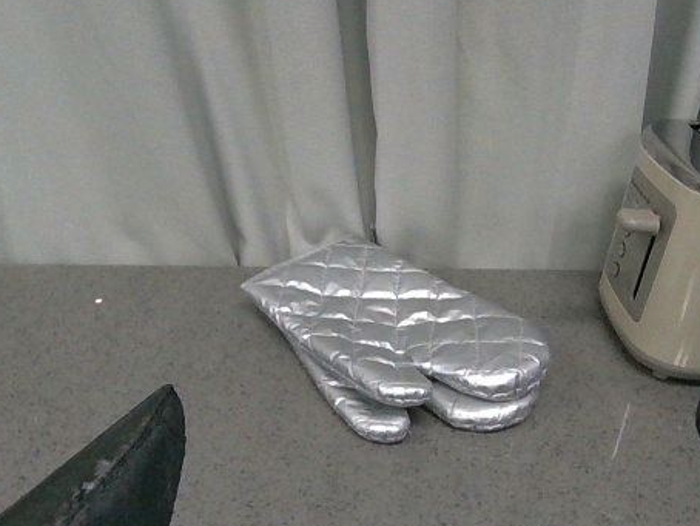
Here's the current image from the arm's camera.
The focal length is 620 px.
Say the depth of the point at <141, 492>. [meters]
0.082 m
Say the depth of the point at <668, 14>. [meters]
0.563 m
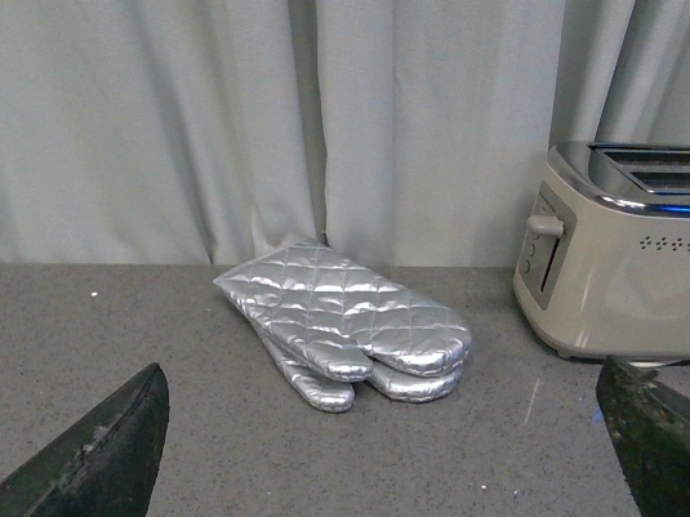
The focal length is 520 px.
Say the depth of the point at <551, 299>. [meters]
0.519 m
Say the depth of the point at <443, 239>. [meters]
0.677 m
